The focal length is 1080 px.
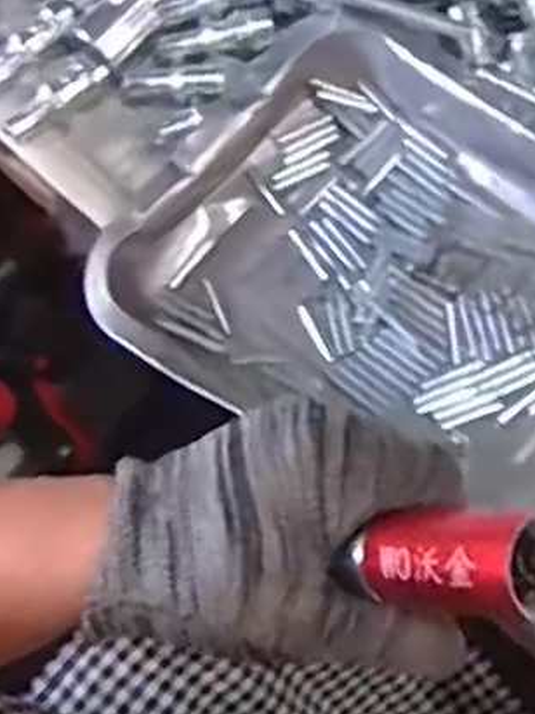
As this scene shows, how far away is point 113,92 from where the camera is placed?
0.502 meters

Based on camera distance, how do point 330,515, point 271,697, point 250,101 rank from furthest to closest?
1. point 271,697
2. point 250,101
3. point 330,515

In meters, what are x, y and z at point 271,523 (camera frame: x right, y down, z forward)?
(0.001, 0.049, 0.315)

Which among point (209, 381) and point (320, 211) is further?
point (320, 211)

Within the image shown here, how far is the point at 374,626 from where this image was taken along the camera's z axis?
323 mm

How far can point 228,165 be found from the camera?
18.74 inches

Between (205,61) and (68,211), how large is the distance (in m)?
0.092

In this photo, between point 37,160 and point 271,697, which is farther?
point 271,697

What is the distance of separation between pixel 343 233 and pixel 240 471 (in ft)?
0.586

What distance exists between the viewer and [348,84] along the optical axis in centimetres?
48.5

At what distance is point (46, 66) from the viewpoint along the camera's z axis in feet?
1.654

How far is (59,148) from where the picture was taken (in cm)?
50.0

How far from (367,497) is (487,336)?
155 mm

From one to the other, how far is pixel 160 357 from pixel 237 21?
0.169 meters

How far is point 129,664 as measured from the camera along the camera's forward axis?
1.795 ft

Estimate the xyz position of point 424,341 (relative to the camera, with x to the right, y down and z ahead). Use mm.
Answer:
(66, -7, 450)

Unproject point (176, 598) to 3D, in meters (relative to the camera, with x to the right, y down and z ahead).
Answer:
(-0.027, 0.072, 0.324)

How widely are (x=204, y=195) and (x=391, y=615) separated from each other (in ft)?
0.726

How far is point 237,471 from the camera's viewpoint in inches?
12.72

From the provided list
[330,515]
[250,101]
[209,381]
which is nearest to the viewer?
[330,515]

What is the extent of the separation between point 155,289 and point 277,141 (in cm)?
8.5

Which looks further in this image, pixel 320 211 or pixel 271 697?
pixel 271 697

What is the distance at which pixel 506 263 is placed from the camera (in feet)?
1.479
